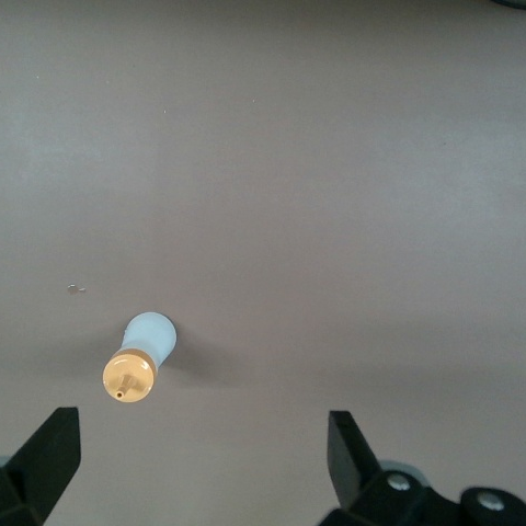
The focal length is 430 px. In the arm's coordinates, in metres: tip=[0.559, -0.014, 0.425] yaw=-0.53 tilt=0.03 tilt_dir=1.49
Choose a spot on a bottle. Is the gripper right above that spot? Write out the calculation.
Bottle: at (144, 355)
Going straight down, the gripper lands at: (229, 282)
Gap right in the picture ≈ -0.088 m
Gap up in the picture ≈ -0.060 m
Picture right, in the arm's axes = (cos(yaw), sin(yaw)) = (cos(-0.53), sin(-0.53)) = (0.863, -0.506)
Picture up, in the arm's axes = (-sin(yaw), cos(yaw)) = (0.506, 0.863)
Move = gap right × picture right + gap up × picture up = -0.088 × (0.863, -0.506) + (-0.060) × (0.506, 0.863) = (-0.106, -0.007) m
Goal = tip + move = (0.559, -0.014) + (-0.106, -0.007) = (0.453, -0.021) m
Distance to move = √((-0.106)² + (-0.007)²) = 0.106 m
Lined up (within 0.02 m)? 0.106 ≥ 0.02, so no
